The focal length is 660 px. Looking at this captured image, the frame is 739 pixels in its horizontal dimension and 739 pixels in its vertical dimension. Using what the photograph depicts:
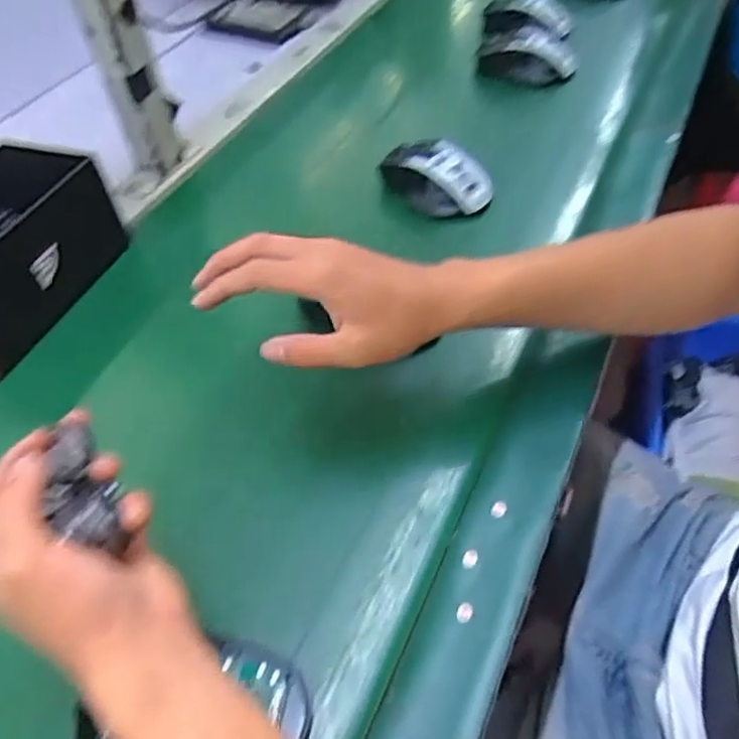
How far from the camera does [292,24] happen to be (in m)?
0.90

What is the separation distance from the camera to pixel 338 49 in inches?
34.81

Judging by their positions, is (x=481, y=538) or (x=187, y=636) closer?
(x=187, y=636)

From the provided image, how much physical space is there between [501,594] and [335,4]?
85.1 cm

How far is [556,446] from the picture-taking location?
436 mm

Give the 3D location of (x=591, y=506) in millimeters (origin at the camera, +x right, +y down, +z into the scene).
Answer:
(189, 117, 562)

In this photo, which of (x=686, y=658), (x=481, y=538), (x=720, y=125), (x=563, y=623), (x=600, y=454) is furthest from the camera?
(x=720, y=125)

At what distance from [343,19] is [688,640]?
2.806 feet

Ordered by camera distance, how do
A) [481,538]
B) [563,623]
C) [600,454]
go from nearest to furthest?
[481,538] → [563,623] → [600,454]

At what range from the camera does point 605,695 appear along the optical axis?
47.7 cm

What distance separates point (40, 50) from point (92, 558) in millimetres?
740

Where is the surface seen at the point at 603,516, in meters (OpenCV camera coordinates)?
(0.196, 0.123, 0.553)

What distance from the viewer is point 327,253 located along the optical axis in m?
0.40

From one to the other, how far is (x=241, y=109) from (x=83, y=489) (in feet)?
1.85

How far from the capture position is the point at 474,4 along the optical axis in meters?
1.16

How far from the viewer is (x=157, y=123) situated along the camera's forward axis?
2.136 ft

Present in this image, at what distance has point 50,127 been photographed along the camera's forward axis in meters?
0.85

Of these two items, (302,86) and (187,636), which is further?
(302,86)

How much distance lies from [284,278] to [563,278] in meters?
0.18

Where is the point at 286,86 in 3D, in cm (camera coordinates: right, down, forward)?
(-10.0, -34.2, 79.9)

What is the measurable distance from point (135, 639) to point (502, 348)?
0.32 metres

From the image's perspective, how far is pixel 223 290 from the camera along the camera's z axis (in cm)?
39.3

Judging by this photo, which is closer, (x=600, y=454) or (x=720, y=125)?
(x=600, y=454)
